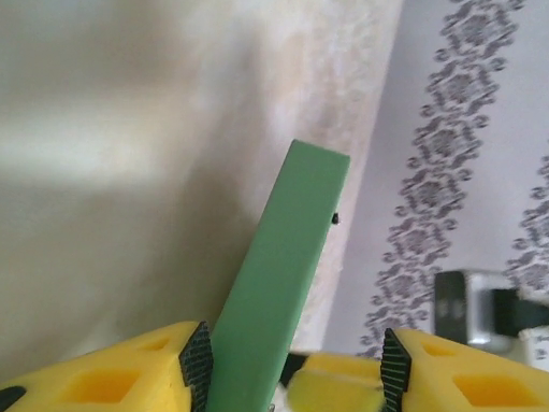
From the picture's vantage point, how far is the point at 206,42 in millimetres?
108

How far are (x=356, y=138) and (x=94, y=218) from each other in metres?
0.27

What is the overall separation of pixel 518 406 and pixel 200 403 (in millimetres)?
60

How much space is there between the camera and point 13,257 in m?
0.07

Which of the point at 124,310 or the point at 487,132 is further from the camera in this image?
the point at 487,132

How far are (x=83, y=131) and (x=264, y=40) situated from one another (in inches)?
3.09

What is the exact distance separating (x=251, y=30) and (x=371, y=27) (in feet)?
0.59

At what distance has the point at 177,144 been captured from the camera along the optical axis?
109mm

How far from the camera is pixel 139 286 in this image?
0.11 metres

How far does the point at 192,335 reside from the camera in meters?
0.09

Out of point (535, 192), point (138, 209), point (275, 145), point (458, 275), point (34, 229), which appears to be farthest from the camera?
point (535, 192)

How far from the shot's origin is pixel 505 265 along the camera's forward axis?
45.7 cm

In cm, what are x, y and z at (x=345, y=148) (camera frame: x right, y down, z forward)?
(5.2, -4.1, 30.4)

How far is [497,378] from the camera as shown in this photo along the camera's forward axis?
70 millimetres

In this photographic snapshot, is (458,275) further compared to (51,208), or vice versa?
(458,275)

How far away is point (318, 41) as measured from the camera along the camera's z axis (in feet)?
0.61

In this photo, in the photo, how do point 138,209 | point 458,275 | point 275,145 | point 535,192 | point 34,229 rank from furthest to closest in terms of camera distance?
point 535,192
point 458,275
point 275,145
point 138,209
point 34,229

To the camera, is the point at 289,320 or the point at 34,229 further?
the point at 289,320

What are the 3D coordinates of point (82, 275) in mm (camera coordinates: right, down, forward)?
(-40, 15, 90)

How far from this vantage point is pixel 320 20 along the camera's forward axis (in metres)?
0.18

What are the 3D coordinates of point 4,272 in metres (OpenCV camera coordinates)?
(-0.045, 0.011, 0.073)

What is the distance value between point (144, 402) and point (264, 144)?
0.11 m

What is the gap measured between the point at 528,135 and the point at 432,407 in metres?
0.44
